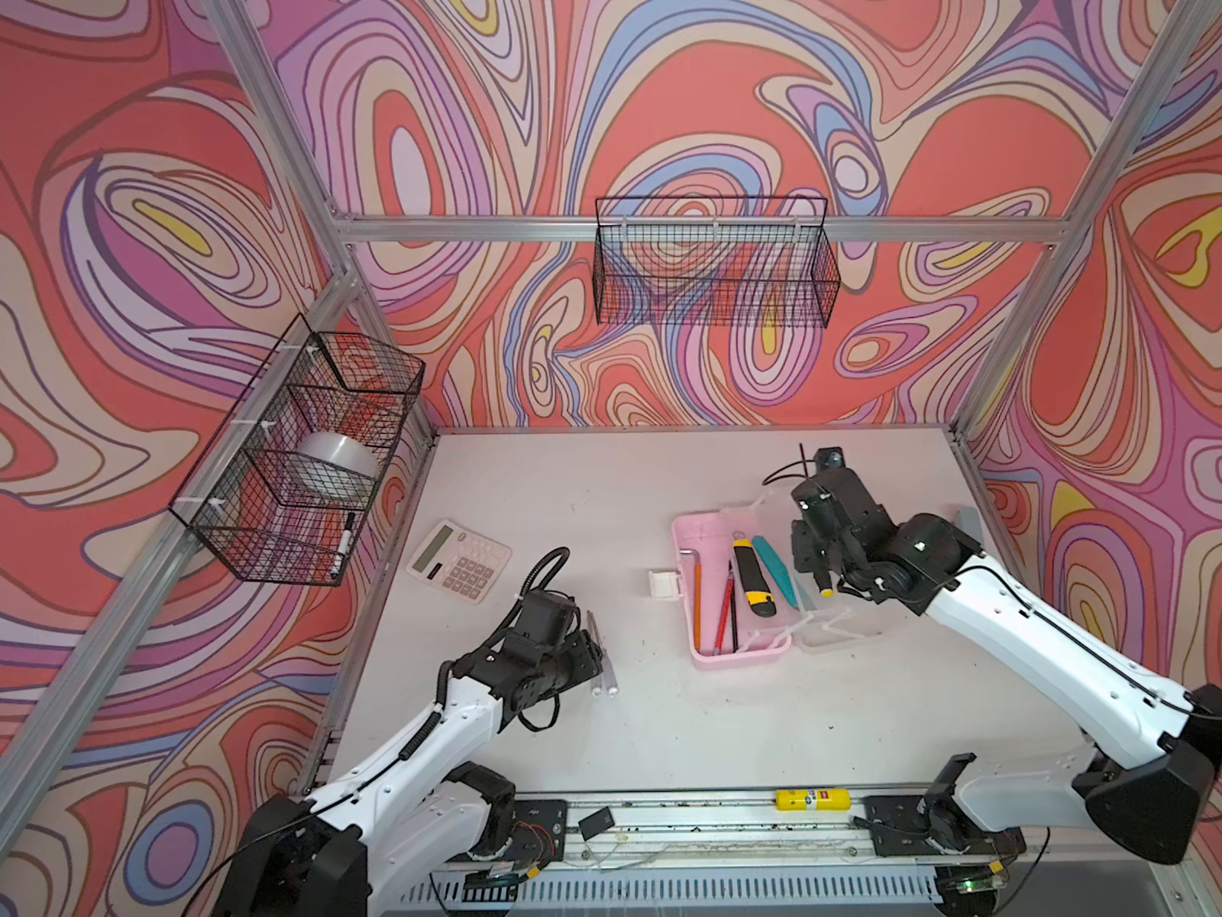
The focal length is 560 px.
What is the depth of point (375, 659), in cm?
91.4
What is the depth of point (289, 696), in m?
0.823
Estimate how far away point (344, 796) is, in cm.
44.1
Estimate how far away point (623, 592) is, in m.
0.978
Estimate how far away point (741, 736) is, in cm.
83.3
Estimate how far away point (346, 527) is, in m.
0.758
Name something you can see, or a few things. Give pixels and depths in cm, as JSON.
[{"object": "silver tape roll", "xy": [332, 454], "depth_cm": 75.0}, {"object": "pink calculator", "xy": [455, 558], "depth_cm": 99.9}]
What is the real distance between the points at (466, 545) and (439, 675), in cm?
47.4
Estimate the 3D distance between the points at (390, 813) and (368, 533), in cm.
70.8
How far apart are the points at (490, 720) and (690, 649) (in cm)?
35.0
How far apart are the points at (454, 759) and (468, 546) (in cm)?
52.9
